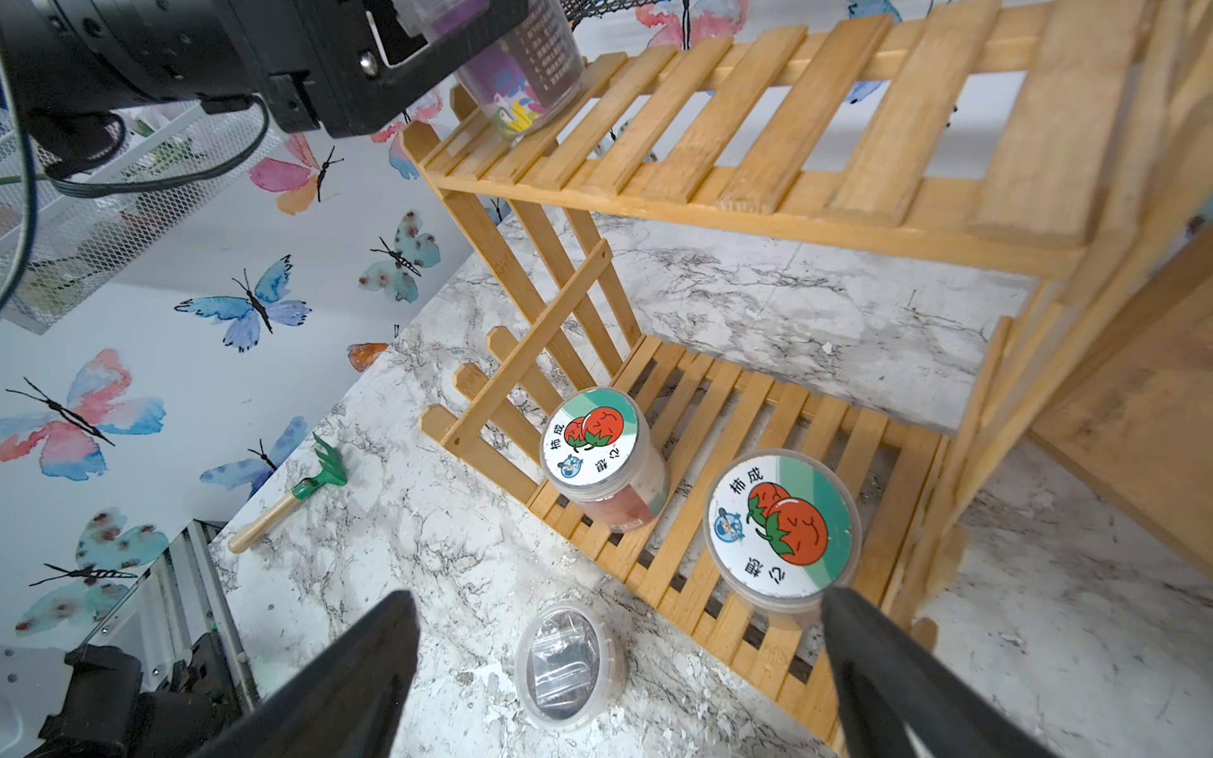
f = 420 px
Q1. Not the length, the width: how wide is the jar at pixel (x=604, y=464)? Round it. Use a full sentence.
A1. Edge to edge, the jar at pixel (x=604, y=464) spans 3 inches.

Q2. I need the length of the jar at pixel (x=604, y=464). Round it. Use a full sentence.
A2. At its longest, the jar at pixel (x=604, y=464) measures roughly 4 inches.

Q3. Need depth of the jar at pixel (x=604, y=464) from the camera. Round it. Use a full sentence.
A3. In this image, the depth of the jar at pixel (x=604, y=464) is roughly 12 inches.

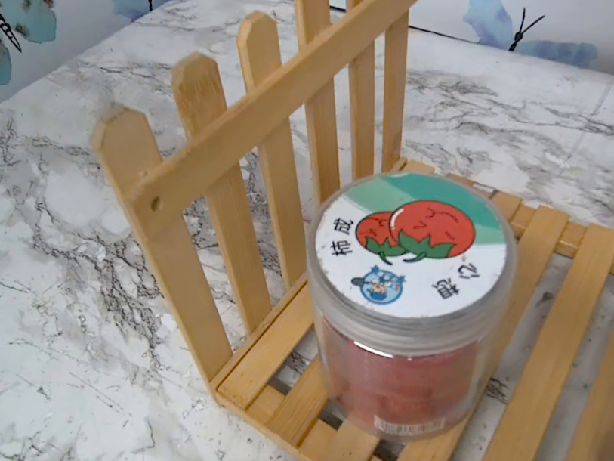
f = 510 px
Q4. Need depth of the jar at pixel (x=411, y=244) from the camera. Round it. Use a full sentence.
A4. In this image, the depth of the jar at pixel (x=411, y=244) is roughly 8 inches.

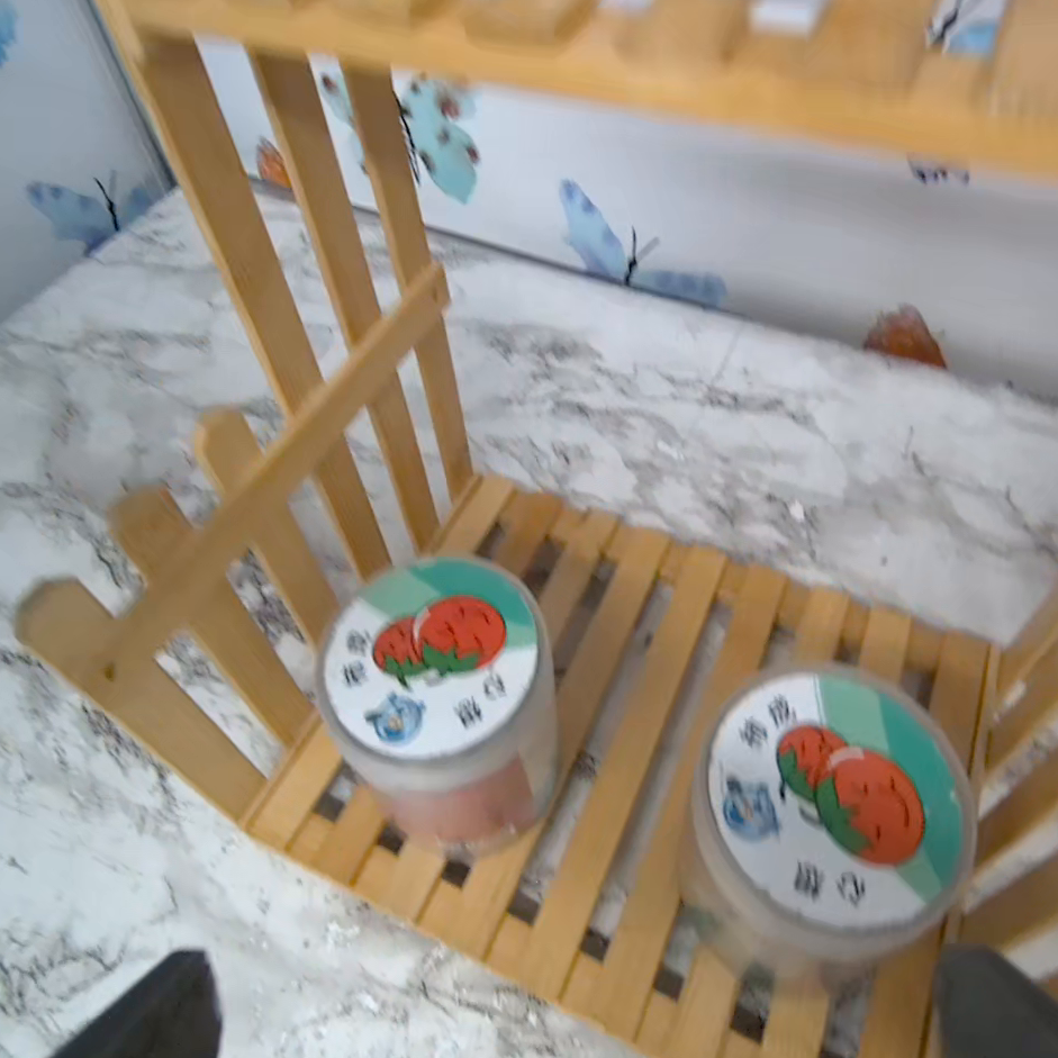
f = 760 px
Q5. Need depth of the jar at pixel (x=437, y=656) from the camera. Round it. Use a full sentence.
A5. In this image, the depth of the jar at pixel (x=437, y=656) is roughly 11 inches.

